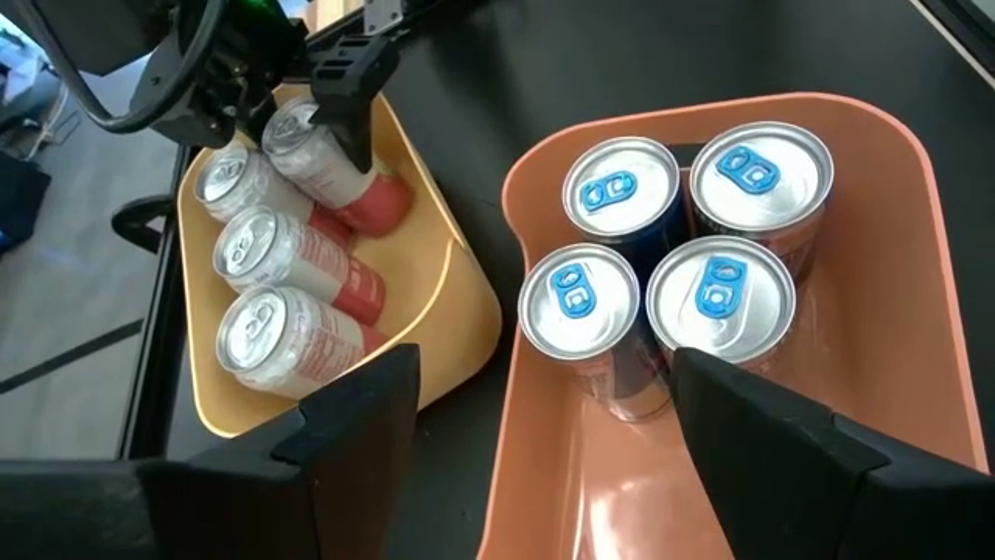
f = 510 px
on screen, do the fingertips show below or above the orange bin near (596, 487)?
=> above
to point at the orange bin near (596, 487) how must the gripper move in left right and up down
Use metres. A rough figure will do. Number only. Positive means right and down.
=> (+0.05, +0.16)
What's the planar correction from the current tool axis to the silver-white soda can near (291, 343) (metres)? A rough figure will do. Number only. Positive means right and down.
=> (-0.13, +0.08)
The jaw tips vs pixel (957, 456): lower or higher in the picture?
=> higher
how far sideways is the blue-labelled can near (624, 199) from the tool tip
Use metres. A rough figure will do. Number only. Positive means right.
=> +0.04
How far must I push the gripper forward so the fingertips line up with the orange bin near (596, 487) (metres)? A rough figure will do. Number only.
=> 0.14
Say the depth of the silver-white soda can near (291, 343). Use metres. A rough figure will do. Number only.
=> 0.29
